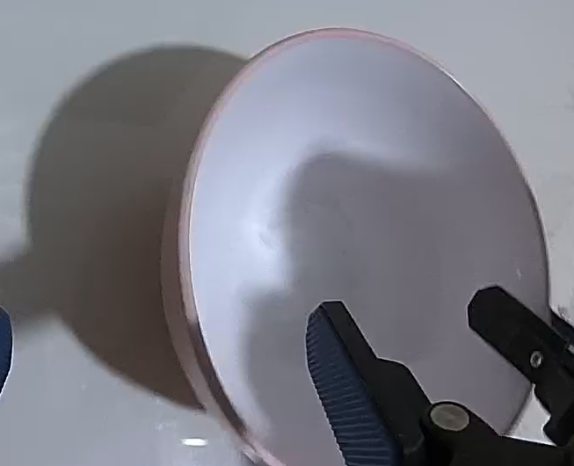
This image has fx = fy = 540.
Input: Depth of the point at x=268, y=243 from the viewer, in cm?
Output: 22 centimeters
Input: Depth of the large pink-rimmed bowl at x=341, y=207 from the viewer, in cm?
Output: 23 centimeters
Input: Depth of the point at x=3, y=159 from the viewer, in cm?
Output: 18 centimeters
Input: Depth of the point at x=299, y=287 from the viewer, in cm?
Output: 22 centimeters
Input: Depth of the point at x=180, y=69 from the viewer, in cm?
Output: 23 centimeters
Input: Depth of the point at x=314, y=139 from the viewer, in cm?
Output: 21 centimeters
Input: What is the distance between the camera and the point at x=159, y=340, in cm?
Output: 20 centimeters
